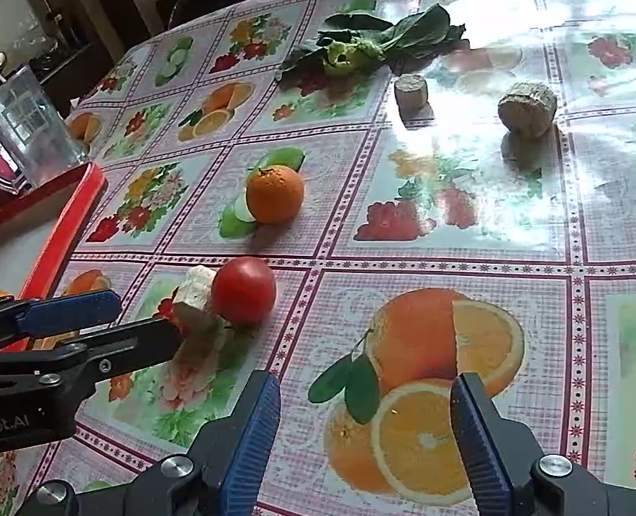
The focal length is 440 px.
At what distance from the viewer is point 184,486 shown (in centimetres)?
7.2

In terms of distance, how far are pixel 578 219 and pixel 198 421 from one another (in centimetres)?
19.8

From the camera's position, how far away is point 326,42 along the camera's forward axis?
0.37 meters

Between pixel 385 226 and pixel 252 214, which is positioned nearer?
pixel 385 226

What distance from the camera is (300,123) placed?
33.3 cm

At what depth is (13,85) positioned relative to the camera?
375 millimetres

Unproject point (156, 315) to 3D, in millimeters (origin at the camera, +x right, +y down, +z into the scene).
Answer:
(-94, 33, 244)

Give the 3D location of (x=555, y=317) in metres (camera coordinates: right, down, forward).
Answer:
(0.093, 0.023, 0.156)

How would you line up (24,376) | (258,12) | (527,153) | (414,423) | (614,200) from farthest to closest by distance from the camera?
1. (258,12)
2. (527,153)
3. (614,200)
4. (414,423)
5. (24,376)

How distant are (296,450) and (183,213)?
20.1 cm

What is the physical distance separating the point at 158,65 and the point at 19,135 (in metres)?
0.21

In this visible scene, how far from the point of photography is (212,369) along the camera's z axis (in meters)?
0.20

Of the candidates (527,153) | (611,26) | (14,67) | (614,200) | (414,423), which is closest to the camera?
(414,423)

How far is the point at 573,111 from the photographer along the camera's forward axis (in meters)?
0.23

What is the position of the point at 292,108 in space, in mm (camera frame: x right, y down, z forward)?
(-23, -126, 358)

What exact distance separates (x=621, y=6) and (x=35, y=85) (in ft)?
1.95

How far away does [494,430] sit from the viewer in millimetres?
86

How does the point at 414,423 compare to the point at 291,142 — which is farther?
the point at 291,142

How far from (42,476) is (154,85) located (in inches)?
18.64

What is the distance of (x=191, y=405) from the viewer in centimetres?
19.2

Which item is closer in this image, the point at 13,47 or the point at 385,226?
the point at 385,226

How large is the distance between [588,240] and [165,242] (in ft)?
0.83

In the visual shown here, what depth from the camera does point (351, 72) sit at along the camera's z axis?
1.150 feet
